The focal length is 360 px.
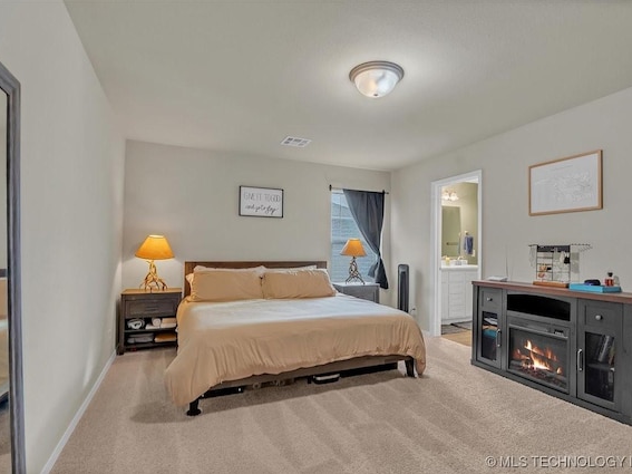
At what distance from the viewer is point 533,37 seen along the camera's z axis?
217 cm

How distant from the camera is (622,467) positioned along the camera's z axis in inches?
77.3

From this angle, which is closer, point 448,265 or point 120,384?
point 120,384

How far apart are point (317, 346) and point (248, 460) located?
42.0 inches

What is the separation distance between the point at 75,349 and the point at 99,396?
0.76 meters

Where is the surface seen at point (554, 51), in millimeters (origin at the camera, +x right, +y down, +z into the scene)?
(1568, -1213, 2321)

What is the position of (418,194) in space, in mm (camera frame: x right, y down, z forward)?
(1529, -627, 5342)

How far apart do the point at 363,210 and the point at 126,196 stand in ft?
10.9

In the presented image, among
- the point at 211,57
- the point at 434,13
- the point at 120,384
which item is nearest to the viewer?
the point at 434,13

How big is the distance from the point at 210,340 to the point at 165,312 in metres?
1.81

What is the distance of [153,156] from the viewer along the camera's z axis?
4689mm

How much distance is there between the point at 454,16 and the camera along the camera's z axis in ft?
6.58

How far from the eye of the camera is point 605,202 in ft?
9.78

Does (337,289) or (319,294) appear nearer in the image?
(319,294)

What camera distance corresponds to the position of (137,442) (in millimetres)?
2290

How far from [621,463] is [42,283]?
10.7ft

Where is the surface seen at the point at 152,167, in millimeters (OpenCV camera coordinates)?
(-2048, -866, 4674)

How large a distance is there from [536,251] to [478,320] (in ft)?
3.00

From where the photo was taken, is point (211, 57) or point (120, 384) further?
point (120, 384)

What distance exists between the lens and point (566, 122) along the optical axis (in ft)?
10.8

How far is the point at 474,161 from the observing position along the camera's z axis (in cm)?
435

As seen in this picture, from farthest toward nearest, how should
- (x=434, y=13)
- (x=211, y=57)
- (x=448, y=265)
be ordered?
(x=448, y=265)
(x=211, y=57)
(x=434, y=13)

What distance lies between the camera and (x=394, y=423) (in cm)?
249
